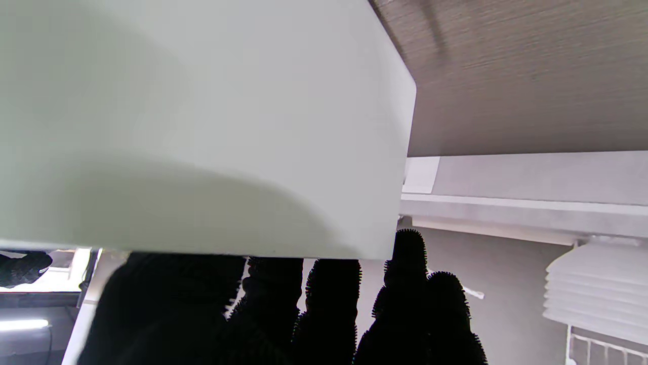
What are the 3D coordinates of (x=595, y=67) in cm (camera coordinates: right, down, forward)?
(18.3, -8.2, 17.8)

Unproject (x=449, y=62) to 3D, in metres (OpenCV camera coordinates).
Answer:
(0.098, -0.097, 0.204)

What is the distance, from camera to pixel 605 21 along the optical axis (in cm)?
14.6

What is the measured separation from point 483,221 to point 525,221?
0.039 metres

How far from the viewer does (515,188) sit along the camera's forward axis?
0.311 m

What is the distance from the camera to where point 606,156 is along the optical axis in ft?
0.893

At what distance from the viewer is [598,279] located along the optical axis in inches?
9.39

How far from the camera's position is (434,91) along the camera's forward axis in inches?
9.57

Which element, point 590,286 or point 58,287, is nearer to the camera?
point 590,286

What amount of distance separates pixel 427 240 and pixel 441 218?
0.033m

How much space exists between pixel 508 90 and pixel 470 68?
0.139ft

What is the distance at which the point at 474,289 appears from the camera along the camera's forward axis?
0.956 ft

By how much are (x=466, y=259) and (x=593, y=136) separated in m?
0.165

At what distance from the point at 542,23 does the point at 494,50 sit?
0.030 m

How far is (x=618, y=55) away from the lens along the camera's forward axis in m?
0.164

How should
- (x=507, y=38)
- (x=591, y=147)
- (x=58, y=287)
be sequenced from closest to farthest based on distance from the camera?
(x=507, y=38) → (x=591, y=147) → (x=58, y=287)

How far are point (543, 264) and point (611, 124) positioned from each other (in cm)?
13.6

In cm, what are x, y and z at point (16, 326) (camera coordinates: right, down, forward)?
(-347.1, 153.9, 311.3)

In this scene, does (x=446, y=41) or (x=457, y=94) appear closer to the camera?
(x=446, y=41)

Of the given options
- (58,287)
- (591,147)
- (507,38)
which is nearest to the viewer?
(507,38)

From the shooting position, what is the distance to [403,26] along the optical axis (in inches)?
7.15

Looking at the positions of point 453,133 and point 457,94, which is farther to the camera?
point 453,133

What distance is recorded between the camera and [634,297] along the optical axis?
221 millimetres
